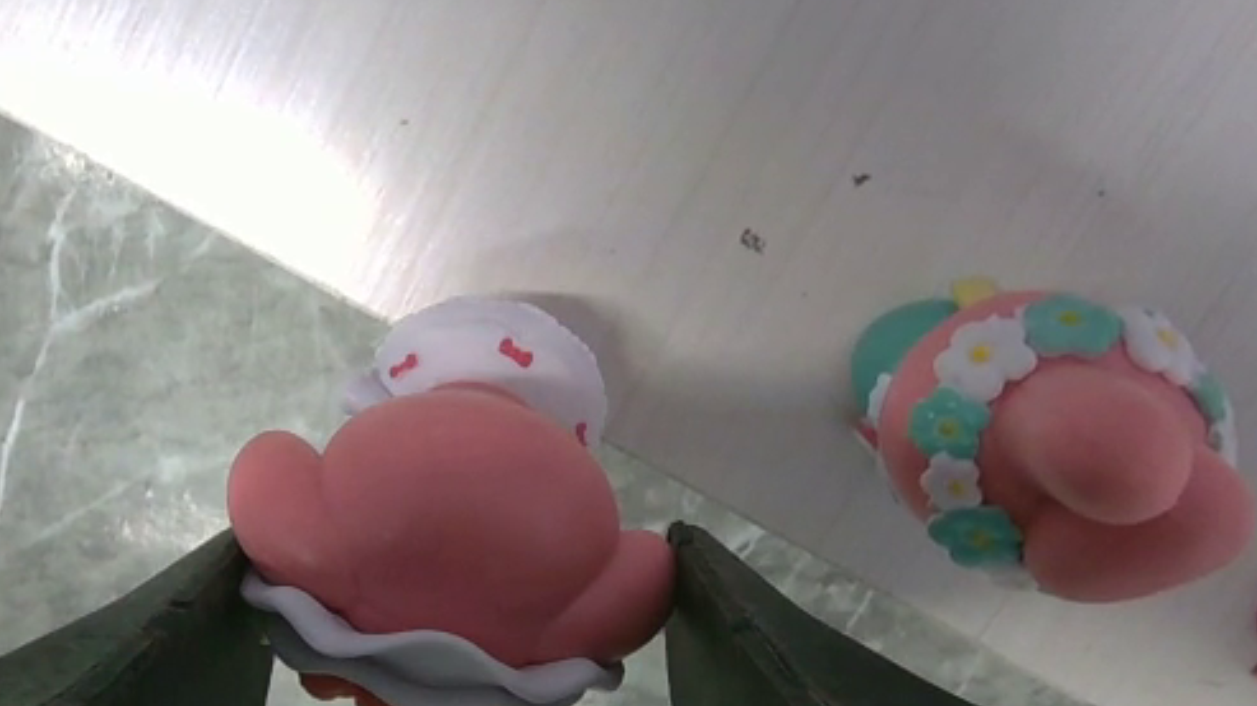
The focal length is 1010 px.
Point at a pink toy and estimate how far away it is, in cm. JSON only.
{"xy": [452, 574], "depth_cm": 11.6}
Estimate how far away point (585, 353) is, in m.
0.15
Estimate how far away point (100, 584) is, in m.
0.27
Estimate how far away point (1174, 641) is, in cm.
18.3
